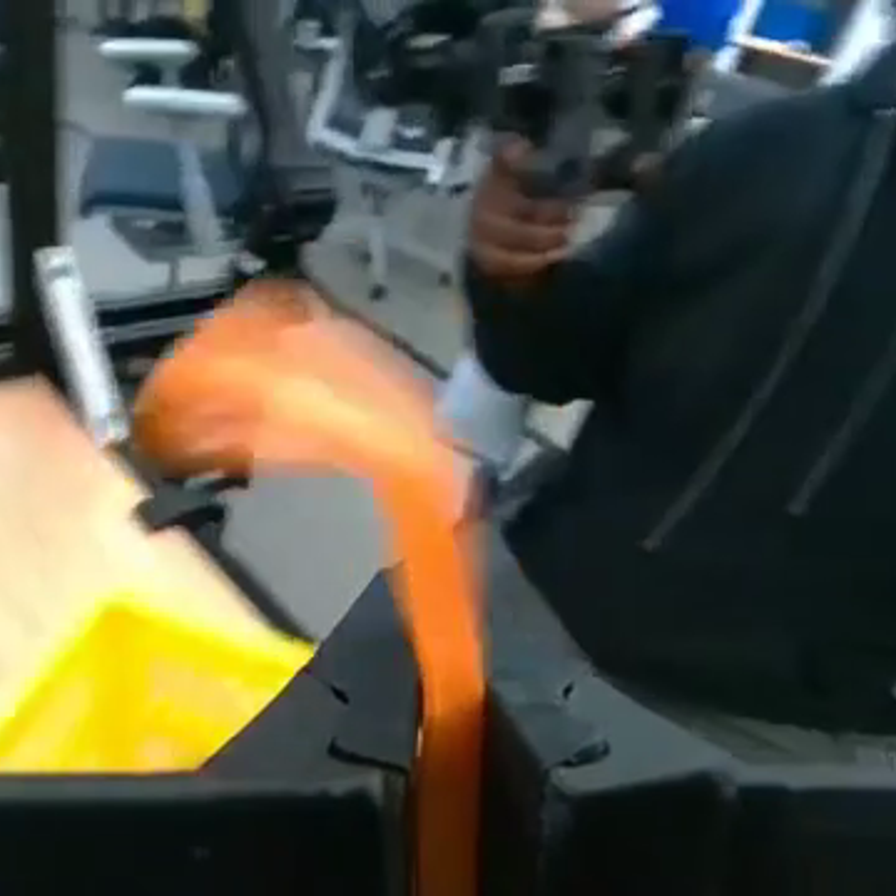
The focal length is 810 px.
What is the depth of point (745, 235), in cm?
55.7
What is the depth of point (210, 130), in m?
1.931
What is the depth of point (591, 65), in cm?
33.3
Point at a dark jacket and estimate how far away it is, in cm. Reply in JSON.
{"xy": [840, 451], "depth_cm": 54.2}
